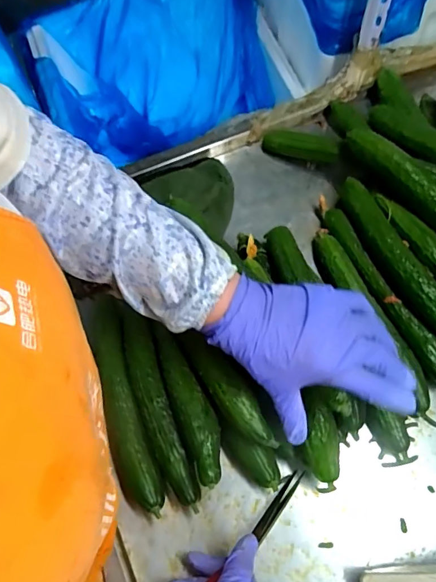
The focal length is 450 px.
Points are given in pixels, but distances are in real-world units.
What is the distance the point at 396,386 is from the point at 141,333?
0.877 ft

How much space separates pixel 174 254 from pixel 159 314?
5.2cm

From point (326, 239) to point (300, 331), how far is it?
218mm

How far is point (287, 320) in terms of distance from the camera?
14.22 inches

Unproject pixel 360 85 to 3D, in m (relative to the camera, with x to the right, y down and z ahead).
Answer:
(0.193, -0.263, 0.657)

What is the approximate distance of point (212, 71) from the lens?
97.2 cm

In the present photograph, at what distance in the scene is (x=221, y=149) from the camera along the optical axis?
63.6 cm

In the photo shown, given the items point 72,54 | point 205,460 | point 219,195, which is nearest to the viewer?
point 205,460

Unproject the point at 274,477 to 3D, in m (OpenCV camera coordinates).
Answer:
(0.057, 0.187, 0.415)

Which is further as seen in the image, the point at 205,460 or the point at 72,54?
the point at 72,54

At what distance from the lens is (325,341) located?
1.160 feet

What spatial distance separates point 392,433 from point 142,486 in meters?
0.258

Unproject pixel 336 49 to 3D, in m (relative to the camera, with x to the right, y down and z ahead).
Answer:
(0.161, -0.308, 0.665)

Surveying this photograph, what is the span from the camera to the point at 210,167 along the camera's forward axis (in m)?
0.612

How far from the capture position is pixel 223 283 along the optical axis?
0.354m

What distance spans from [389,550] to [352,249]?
330 millimetres

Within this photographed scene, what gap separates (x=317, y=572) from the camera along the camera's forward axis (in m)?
0.398

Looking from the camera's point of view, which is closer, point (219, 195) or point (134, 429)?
point (134, 429)

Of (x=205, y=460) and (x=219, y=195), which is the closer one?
(x=205, y=460)

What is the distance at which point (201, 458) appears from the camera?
1.300ft

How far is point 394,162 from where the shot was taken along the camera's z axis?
0.511 m

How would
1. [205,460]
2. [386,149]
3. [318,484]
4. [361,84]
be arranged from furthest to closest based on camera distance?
1. [361,84]
2. [386,149]
3. [318,484]
4. [205,460]

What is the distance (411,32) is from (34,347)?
26.58 inches
